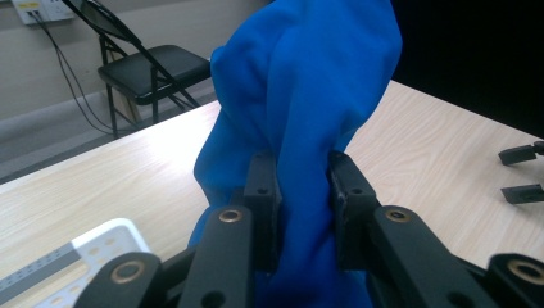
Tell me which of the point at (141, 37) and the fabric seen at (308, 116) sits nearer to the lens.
The fabric seen at (308, 116)
